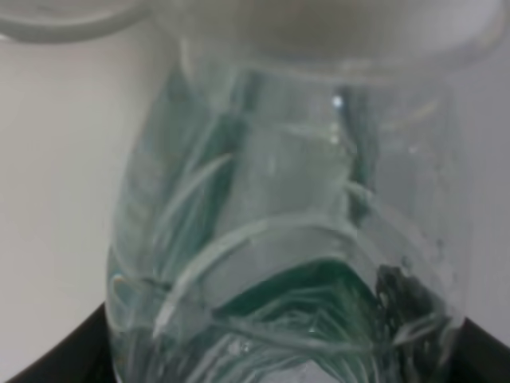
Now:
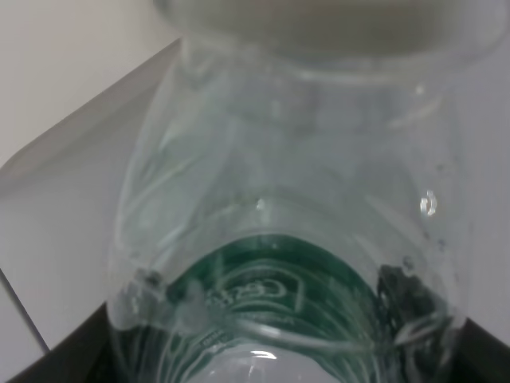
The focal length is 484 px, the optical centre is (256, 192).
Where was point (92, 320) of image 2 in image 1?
on the gripper
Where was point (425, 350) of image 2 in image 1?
on the gripper
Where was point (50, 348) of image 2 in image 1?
on the gripper
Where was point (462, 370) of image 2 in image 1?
on the gripper
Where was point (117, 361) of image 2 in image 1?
on the gripper
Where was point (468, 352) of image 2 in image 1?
on the gripper
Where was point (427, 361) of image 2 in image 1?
on the gripper
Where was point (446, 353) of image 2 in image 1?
on the gripper
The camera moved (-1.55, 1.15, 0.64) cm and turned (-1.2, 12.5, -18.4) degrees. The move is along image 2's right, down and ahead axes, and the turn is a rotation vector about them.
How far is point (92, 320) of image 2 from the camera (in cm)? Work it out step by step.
Same point in image 1: it moves with the camera, so can't triangulate
Estimated depth ≈ 9.9 cm
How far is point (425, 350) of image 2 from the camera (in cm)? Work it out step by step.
Same point in image 1: it moves with the camera, so can't triangulate
Estimated depth ≈ 11.2 cm
